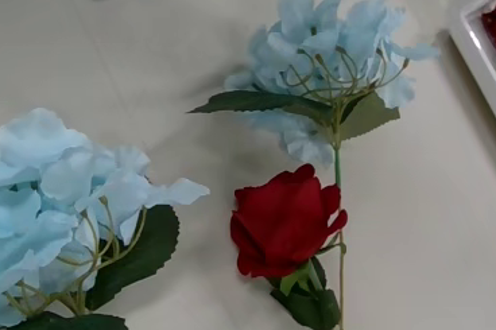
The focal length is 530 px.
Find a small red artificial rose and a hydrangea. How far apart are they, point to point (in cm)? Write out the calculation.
Small red artificial rose: at (283, 224), depth ≈ 36.1 cm
Hydrangea: at (35, 200), depth ≈ 24.7 cm
Gap across the image ≈ 12.6 cm
Depth gap = 36.1 − 24.7 = 11.4 cm
Straight-line distance = √(gap across the image² + depth gap²) = √(12.6² + 11.4²) = 17.0 cm
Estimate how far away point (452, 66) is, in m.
0.667
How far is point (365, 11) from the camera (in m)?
0.369
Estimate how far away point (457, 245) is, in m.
0.565
